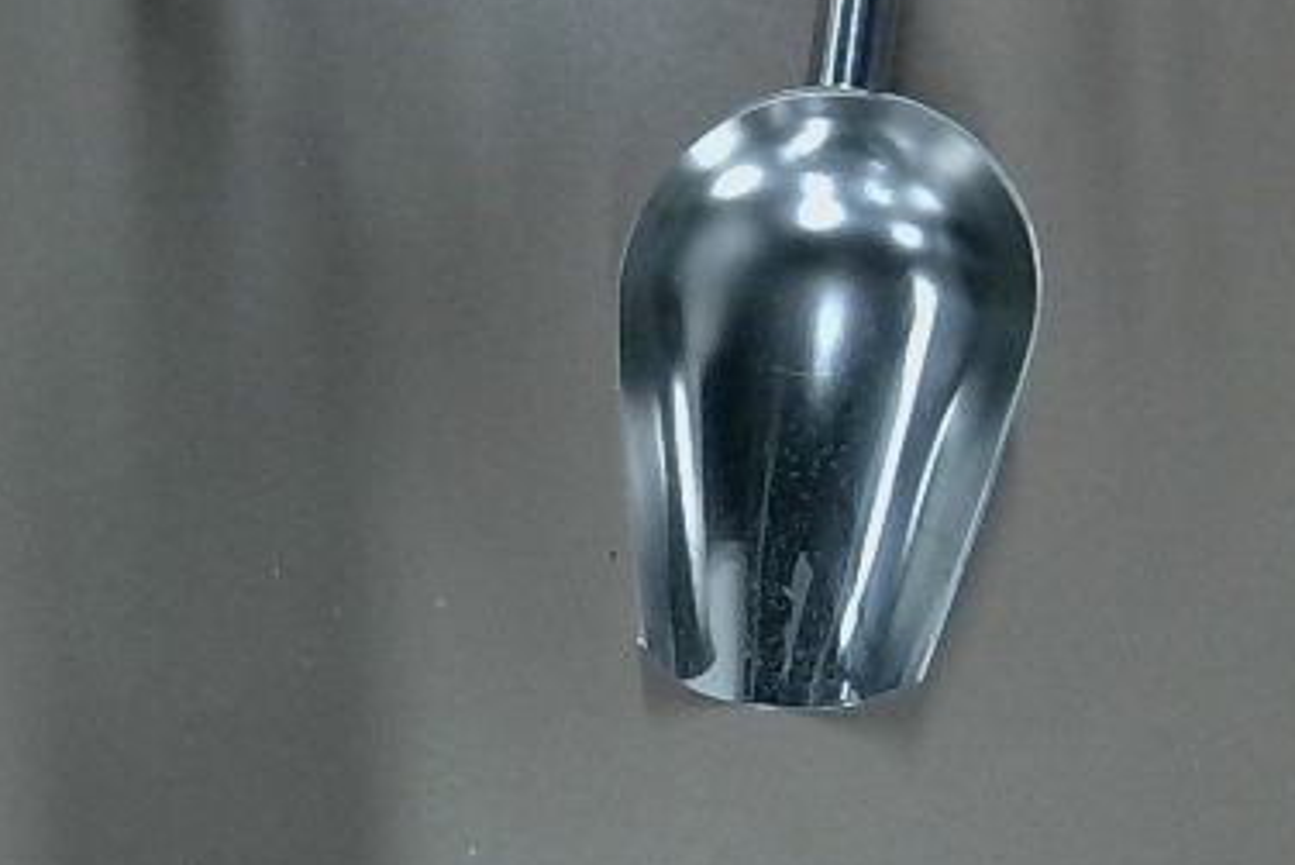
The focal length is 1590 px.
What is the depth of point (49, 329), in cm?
41.5
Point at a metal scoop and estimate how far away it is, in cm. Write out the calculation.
Location: (828, 301)
Edges: (642, 217), (1024, 217)
Size in pixels = 1024 - 642 = 382 px
True size ~ 8.6 cm
Distance = focal length * true size / size in pixels = 1590 * 8.6 / 382 = 35.8 cm
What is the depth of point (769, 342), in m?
0.374
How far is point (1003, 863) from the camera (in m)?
0.393
